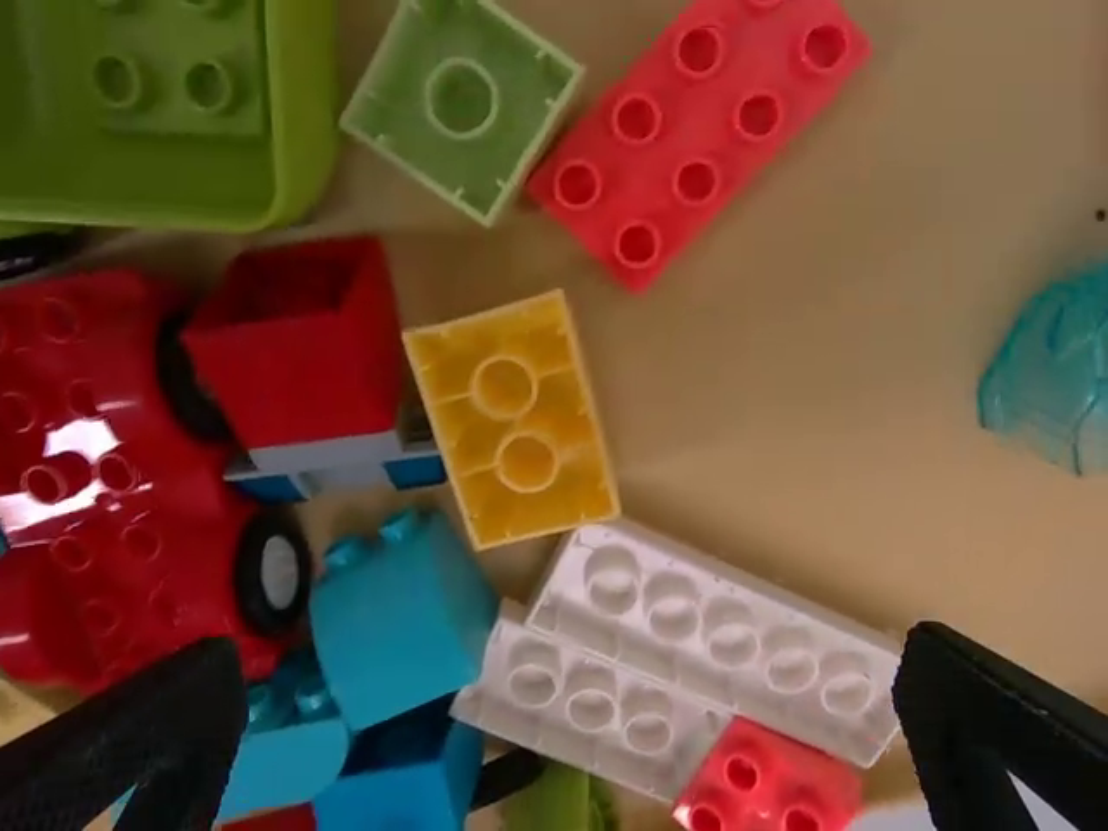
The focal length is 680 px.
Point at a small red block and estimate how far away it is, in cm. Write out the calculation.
Location: (767, 779)
Edge pixels: (696, 773), (859, 773)
Apparent size = 859 - 696 = 163 px
True size ≈ 4.0 cm
Distance = focal length × true size / apparent size = 680 × 4.0 / 163 = 16.7 cm
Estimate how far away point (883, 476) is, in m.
0.16
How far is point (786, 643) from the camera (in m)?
0.16
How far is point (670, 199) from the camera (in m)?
0.14
